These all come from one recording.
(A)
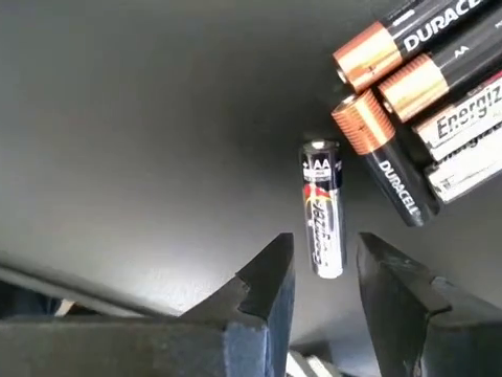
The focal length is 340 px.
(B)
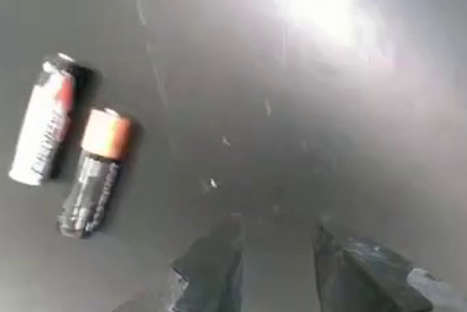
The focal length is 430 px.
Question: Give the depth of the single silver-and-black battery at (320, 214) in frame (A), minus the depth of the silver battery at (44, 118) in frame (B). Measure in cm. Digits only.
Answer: -4.1

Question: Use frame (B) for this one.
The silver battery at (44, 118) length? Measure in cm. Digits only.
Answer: 4.8

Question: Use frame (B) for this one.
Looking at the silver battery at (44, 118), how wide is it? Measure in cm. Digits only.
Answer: 1.6

